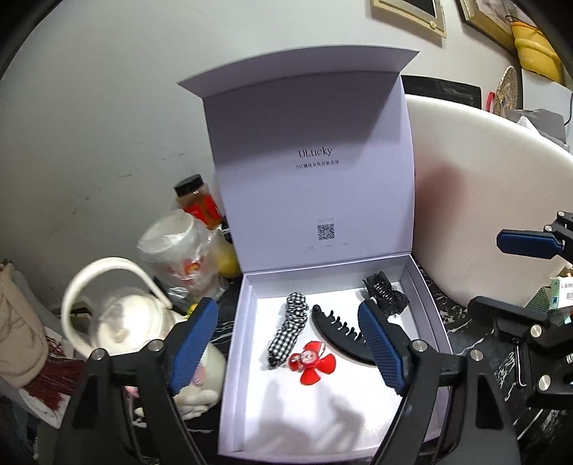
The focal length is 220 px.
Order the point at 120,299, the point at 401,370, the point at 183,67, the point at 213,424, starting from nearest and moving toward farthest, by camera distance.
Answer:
the point at 401,370 < the point at 120,299 < the point at 213,424 < the point at 183,67

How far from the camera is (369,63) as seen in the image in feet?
0.501

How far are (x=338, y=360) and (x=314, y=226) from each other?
16.1 centimetres

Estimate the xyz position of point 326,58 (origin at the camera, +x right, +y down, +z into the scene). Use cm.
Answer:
(3.7, -16.9, 14.8)

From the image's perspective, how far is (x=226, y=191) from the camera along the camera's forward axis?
0.783ft

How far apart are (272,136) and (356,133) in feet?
0.290

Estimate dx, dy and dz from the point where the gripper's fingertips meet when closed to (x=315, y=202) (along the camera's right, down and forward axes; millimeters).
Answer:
(33, -77, 106)

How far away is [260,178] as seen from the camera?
0.230 metres

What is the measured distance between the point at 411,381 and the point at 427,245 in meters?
0.279

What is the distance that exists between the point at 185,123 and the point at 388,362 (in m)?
0.447

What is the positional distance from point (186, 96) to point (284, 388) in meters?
0.482

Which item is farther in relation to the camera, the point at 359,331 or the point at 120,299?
the point at 359,331

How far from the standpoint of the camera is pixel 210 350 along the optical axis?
0.661 ft

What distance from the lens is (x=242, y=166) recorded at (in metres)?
0.226

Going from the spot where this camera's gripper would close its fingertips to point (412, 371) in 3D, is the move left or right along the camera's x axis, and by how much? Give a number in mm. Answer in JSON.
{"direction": "right", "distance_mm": 47}

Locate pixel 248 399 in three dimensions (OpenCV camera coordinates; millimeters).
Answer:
(-42, 181, 203)

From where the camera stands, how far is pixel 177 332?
7.9 cm

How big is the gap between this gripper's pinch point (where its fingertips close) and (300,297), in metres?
0.143

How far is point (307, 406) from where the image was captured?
189 mm

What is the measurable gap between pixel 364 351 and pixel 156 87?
53.0 cm

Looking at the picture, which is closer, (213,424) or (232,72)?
(232,72)

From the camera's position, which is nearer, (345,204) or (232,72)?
(232,72)

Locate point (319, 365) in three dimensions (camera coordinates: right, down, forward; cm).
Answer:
(3.8, 13.9, 21.7)

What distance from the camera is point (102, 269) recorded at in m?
0.117

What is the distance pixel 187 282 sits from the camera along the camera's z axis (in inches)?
11.19

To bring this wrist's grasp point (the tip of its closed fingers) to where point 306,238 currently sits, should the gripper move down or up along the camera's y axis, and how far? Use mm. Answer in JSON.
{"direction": "up", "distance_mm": 39}

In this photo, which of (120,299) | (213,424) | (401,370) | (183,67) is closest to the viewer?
(401,370)
